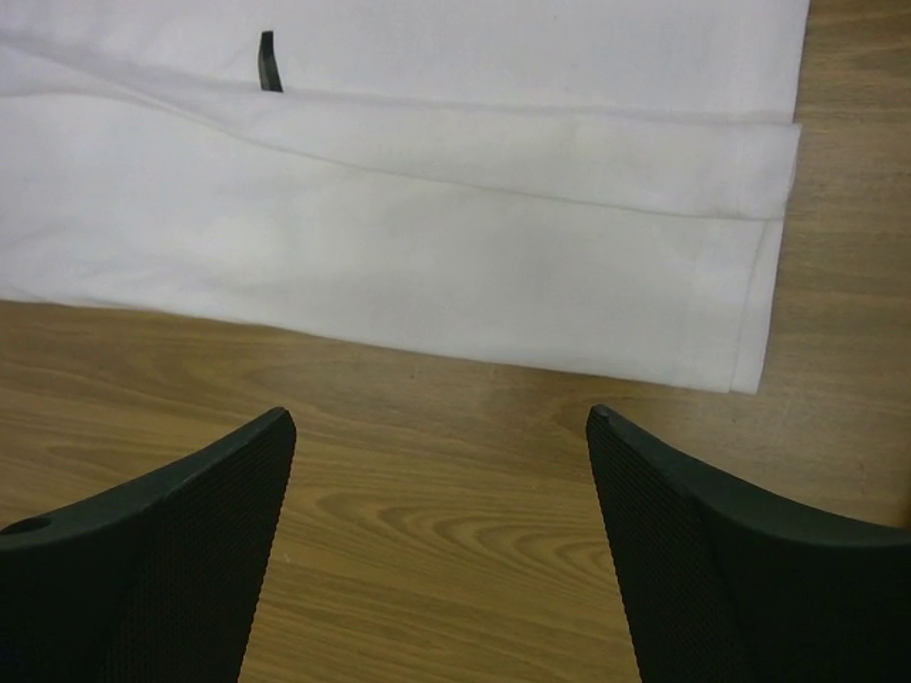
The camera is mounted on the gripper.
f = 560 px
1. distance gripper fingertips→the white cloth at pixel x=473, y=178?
12.0 cm
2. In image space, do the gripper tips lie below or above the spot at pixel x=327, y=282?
below
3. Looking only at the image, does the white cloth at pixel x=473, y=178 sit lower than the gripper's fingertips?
no
